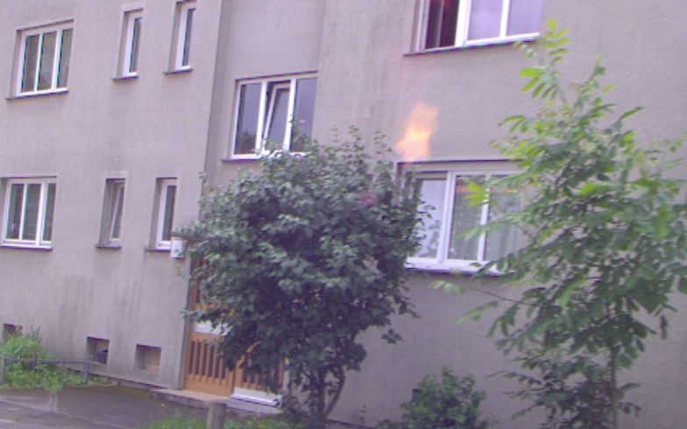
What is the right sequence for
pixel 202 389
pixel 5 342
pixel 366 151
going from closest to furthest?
1. pixel 366 151
2. pixel 202 389
3. pixel 5 342

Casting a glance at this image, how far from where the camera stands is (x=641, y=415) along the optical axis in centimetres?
835

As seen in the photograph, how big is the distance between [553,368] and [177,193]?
6576 mm

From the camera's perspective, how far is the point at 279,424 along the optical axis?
1053 centimetres

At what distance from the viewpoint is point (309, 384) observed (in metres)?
8.94

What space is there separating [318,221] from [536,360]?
2.42 meters

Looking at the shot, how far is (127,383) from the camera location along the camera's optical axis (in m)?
13.2

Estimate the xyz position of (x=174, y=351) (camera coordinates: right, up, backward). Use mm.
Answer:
(-2501, -1954, -12612)

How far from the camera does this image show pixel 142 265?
13.3 m

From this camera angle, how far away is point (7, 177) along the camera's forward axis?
15726 mm

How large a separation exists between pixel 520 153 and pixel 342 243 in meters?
2.15

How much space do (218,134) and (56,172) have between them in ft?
11.8

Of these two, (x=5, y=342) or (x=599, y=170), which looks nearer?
(x=599, y=170)

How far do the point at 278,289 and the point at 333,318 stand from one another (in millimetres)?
700

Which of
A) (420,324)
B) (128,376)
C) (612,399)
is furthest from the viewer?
(128,376)

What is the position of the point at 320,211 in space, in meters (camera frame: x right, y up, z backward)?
(-0.23, 0.02, -8.49)

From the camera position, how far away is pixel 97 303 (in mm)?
13801

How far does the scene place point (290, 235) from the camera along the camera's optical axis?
905 cm

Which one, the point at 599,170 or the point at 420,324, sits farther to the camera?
the point at 420,324

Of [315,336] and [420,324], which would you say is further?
[420,324]

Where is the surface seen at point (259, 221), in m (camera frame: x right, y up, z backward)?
(-0.87, -0.07, -8.96)

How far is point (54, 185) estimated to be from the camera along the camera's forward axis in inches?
597

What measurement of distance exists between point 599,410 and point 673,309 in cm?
117
